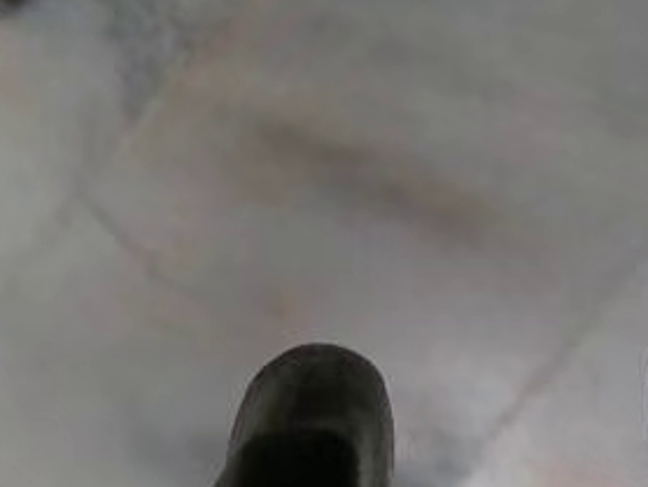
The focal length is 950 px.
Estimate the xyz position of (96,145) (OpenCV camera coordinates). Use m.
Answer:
(-0.151, -0.064, 0.661)

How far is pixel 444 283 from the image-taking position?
618mm

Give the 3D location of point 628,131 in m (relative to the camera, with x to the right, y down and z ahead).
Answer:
(0.201, -0.074, 0.617)

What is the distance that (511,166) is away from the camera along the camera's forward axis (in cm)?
62.2

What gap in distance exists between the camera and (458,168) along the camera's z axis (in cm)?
62.7

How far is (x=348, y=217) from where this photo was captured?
0.63 metres

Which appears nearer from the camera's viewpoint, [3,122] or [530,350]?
[530,350]

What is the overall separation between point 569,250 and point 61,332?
1.124 feet

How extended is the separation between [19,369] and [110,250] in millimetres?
100

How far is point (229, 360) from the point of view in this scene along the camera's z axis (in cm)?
63.1

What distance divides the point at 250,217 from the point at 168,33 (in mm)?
137

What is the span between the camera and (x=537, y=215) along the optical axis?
616 mm

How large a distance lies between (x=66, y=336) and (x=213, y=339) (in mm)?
99

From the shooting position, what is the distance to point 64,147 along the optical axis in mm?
663

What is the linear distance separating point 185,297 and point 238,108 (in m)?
0.13

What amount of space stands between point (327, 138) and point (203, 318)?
0.14m

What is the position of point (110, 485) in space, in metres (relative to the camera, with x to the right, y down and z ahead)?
(-0.141, 0.162, 0.629)

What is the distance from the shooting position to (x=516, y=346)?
61.1cm

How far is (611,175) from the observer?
2.015ft
